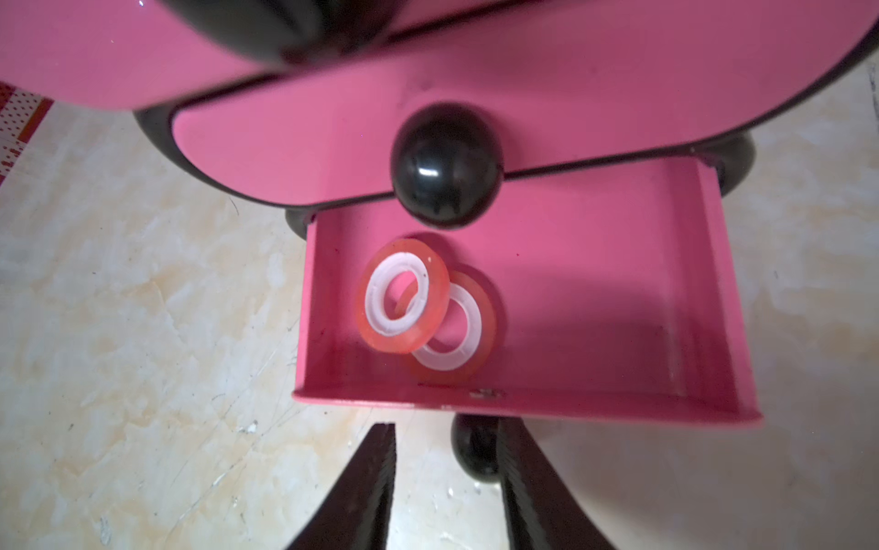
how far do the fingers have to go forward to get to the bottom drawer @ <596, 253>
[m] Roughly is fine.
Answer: About 0.07 m
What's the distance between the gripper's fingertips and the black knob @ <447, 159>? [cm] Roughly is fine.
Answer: About 8 cm
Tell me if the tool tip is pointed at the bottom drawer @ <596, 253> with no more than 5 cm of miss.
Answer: No
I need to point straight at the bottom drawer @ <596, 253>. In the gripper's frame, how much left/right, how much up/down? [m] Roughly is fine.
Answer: Right 0.07 m; up 0.03 m
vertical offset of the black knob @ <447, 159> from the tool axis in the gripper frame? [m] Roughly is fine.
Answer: Up 0.08 m
